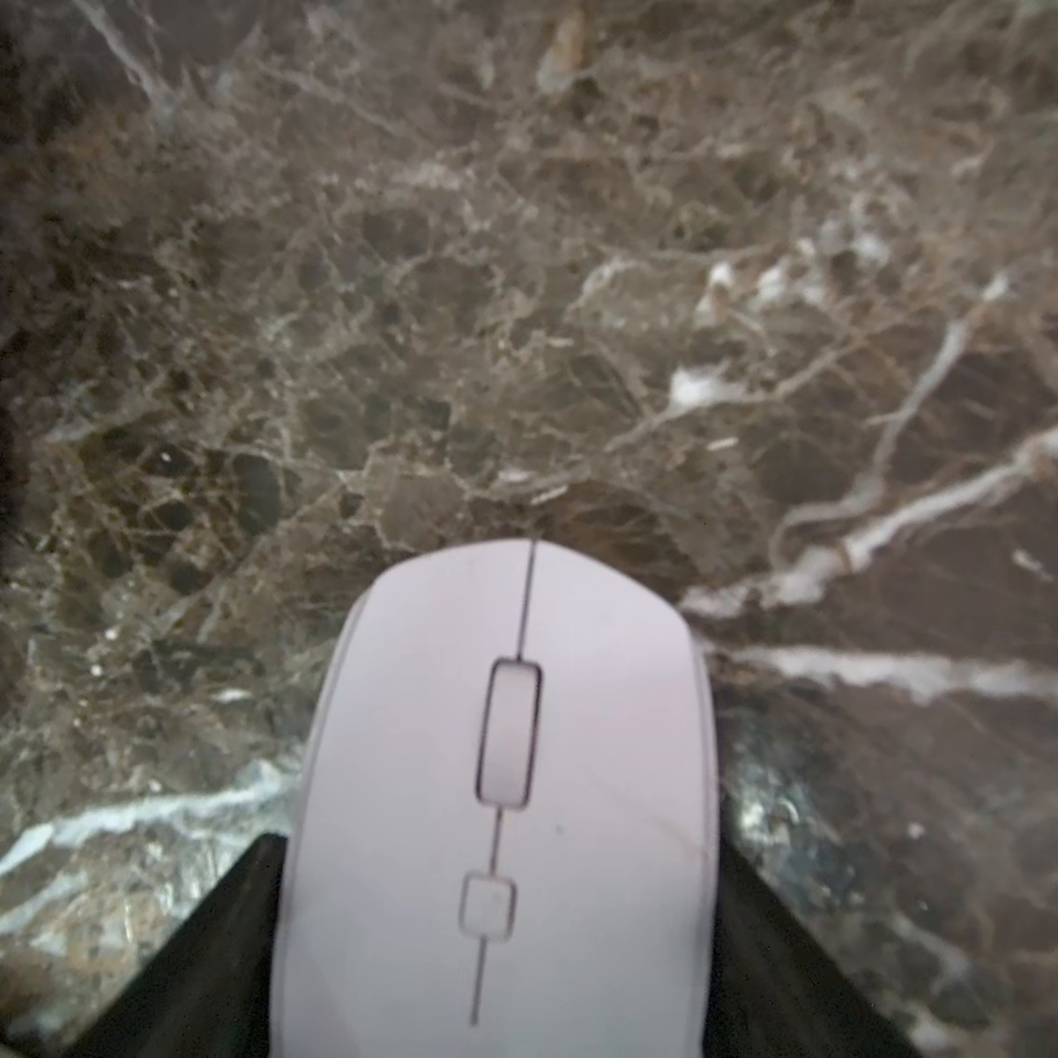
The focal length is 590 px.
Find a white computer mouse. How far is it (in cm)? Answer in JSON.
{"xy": [505, 853], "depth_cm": 7.4}
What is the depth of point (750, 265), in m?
0.095
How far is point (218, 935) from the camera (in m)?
0.071
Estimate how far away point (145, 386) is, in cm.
10.8
